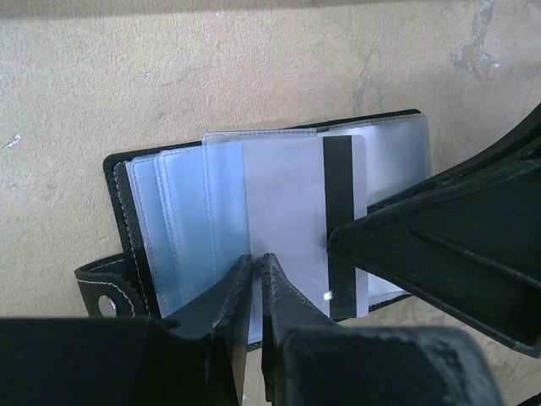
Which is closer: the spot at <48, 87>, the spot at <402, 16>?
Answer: The spot at <48, 87>.
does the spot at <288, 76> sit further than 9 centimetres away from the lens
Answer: Yes.
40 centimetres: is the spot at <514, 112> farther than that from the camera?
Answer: No.
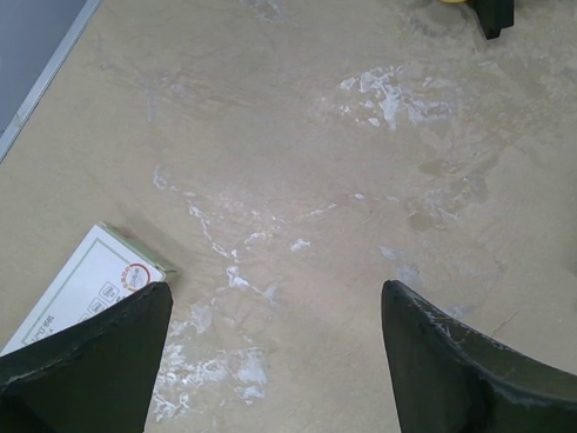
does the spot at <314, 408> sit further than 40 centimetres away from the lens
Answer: No.
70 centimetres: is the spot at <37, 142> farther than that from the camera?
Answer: No.
